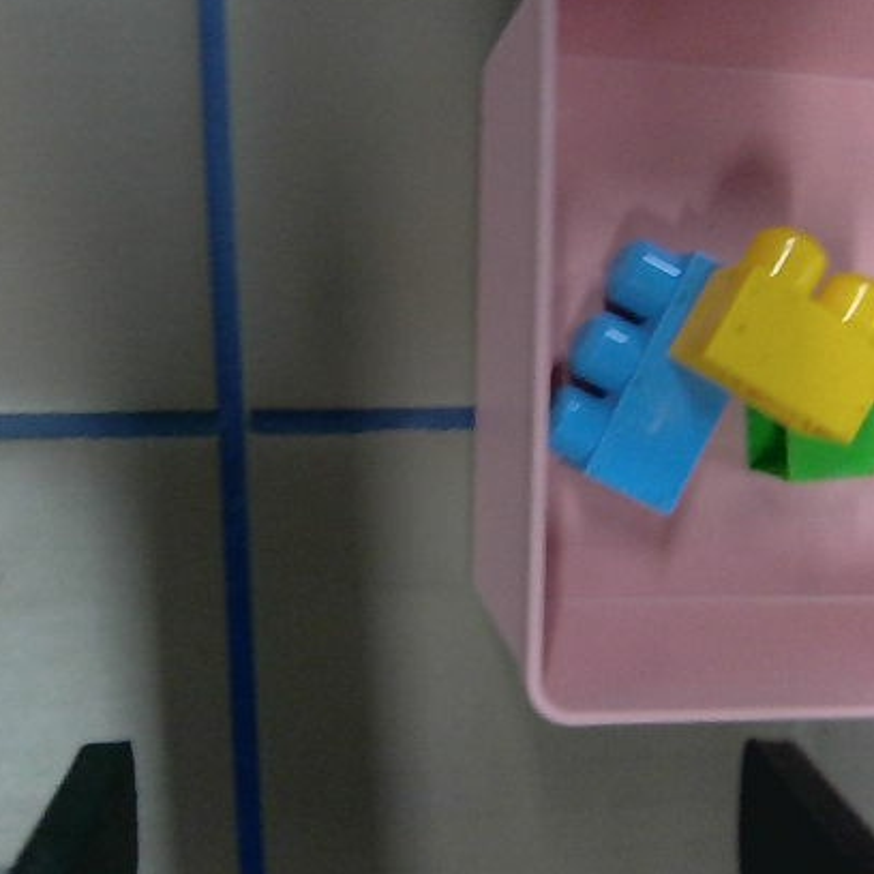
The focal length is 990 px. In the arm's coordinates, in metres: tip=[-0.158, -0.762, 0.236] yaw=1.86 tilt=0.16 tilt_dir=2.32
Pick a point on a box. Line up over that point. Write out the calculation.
Box: pixel (513, 313)
Where the gripper would land: (318, 522)
Gap right in the image ≈ 0.060 m
Gap up in the image ≈ 0.079 m
Image right, in the arm's axes = (cos(yaw), sin(yaw)) = (cos(1.86), sin(1.86)) = (-0.285, 0.958)
Image up, in the arm's axes = (-sin(yaw), cos(yaw)) = (-0.958, -0.285)
Move = gap right × image right + gap up × image up = 0.060 × (-0.285, 0.958) + 0.079 × (-0.958, -0.285) = (-0.093, 0.035) m
New position = tip + move = (-0.158, -0.762) + (-0.093, 0.035) = (-0.251, -0.727) m
Distance to move = √((-0.093)² + 0.035²) = 0.099 m
Lined up before moving (within 0.02 m)? 0.099 ≥ 0.02, so no
